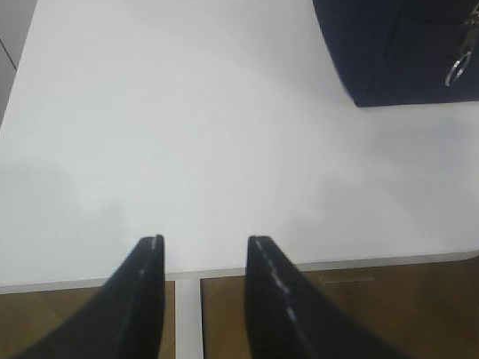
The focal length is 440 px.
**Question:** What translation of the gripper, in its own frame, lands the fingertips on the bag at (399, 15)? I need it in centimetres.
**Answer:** right: 14.9; up: 5.0; forward: 24.8

